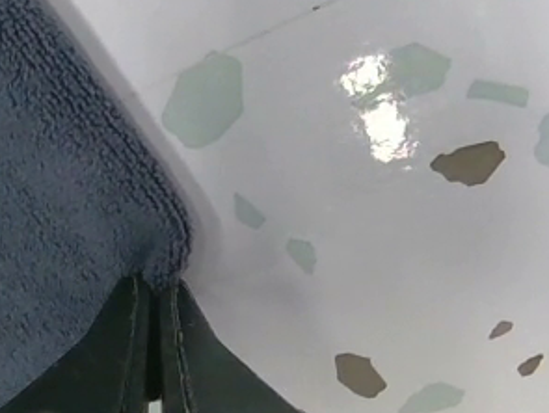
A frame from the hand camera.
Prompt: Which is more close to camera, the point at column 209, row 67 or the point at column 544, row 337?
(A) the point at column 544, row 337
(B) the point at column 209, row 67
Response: B

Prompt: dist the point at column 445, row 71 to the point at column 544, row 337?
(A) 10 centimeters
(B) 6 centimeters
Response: B

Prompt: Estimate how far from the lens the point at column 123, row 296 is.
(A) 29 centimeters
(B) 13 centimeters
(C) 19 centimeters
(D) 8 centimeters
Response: B

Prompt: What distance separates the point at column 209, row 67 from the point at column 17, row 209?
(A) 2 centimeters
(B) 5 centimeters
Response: B

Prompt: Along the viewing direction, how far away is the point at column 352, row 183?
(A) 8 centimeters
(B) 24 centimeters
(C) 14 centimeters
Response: C

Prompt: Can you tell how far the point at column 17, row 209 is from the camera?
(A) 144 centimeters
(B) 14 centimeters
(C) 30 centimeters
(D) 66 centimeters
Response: B

